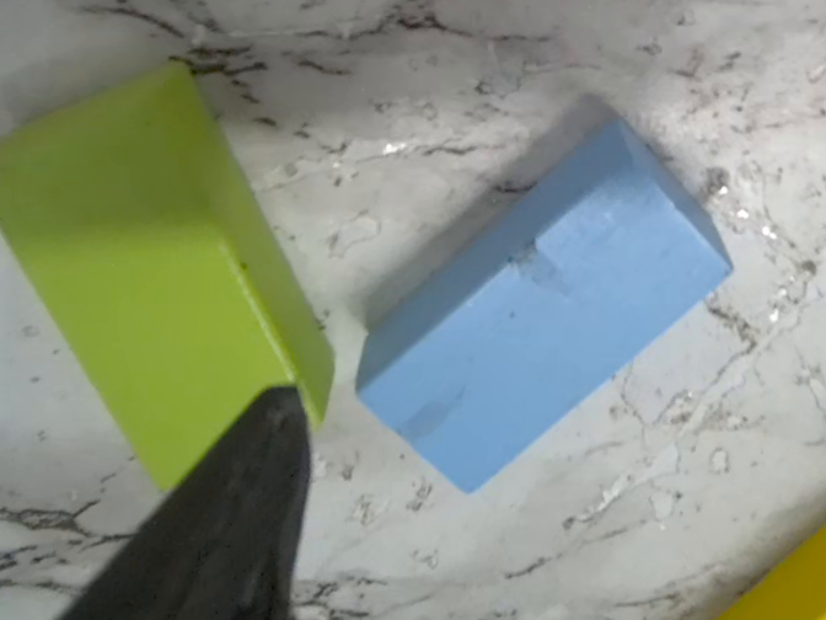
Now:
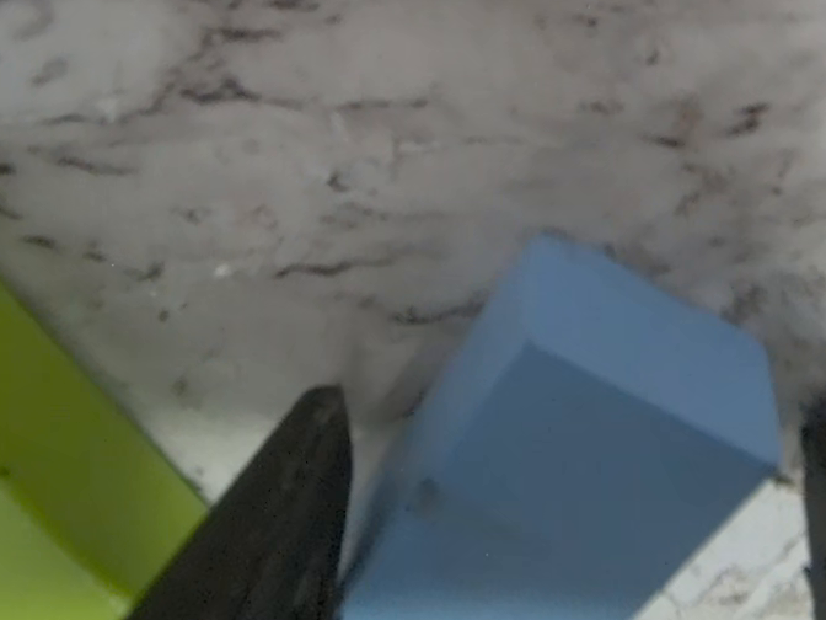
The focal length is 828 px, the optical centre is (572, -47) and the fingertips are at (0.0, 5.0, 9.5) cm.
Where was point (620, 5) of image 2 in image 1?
out of view
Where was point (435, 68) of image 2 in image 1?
[558, 17]
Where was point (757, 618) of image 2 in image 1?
[695, 434]
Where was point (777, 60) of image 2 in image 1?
[748, 28]
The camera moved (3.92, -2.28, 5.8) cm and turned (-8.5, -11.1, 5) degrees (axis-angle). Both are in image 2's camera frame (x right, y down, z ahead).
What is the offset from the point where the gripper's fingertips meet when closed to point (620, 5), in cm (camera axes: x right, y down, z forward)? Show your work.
Same point in image 1: out of view, so can't triangulate
Depth ≈ 8.0 cm
Right of the camera = (x - centre x) × depth / focal length = (620 - 572) × 8.0 / 828 = 0.5 cm
Down from the camera = (y - centre y) × depth / focal length = (5 - (-47)) × 8.0 / 828 = 0.5 cm
Offset = (right, down, depth) - fingertips = (0.5, 0.5, 8.0) - (0.0, 5.0, 9.5) = (0.5, -4.5, -1.5) cm
Between the fingers? no
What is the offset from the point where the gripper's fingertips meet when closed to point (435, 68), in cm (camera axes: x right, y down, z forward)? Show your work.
Same point in image 1: (558, 17)
Lens distortion: small
Corrected for the turn = (558, 17) rotated by (8.5, 11.1, -5) degrees = (720, -112)
Disparity in x = 720 - 435 = 285 px
Pixels from centre = 720 - 572 = 148 px
Depth = (focal length × move right - pixels from centre × move ahead) / disparity = (828 × 3.92 - 148 × 5.8) / 285 = (3245.76 - 858.4) / 285 = 2387.36 / 285 = 8.4 cm
Right of the camera = (x - centre x) × depth / focal length = (435 - 572) × 8.4 / 828 = -1.4 cm
Down from the camera = (y - centre y) × depth / focal length = (68 - (-47)) × 8.4 / 828 = 1.2 cm
Offset = (right, down, depth) - fingertips = (-1.4, 1.2, 8.4) - (0.0, 5.0, 9.5) = (-1.4, -3.8, -1.1) cm
Between the fingers? no
